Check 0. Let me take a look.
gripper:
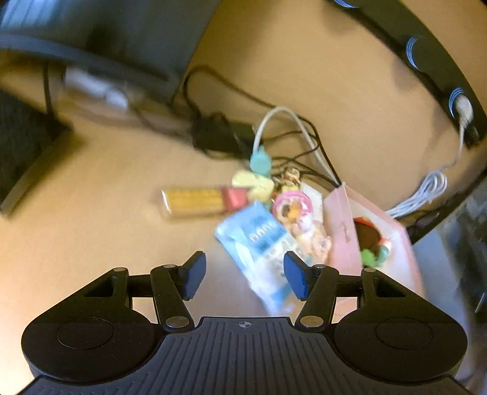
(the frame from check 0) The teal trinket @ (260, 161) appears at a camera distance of 31 centimetres.
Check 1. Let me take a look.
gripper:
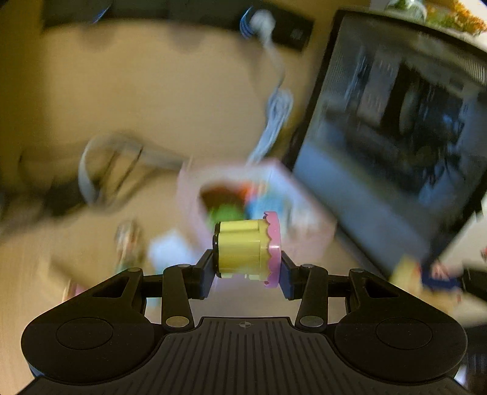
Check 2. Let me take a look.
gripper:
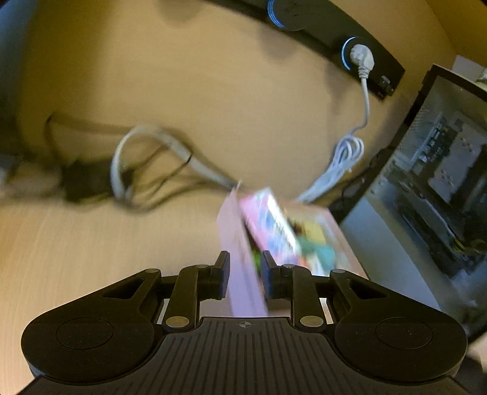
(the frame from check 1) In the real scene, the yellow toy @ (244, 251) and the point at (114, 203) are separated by 32 centimetres, point to point.
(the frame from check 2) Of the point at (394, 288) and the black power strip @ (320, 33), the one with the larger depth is the point at (394, 288).
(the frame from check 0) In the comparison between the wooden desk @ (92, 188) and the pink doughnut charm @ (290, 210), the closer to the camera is the wooden desk.
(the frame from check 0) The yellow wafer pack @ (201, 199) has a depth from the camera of 24 centimetres.
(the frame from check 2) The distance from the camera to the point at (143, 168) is 34 centimetres.
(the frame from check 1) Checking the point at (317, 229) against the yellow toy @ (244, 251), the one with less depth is the yellow toy @ (244, 251).
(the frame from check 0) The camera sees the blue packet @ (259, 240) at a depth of 23 centimetres.
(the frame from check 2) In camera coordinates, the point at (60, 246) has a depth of 20 centimetres.
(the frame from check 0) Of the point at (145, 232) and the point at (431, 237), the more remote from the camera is the point at (431, 237).
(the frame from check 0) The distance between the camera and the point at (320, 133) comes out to 38 centimetres.
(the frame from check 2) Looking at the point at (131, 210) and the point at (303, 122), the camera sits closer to the point at (131, 210).
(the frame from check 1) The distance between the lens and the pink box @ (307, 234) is 31 centimetres.
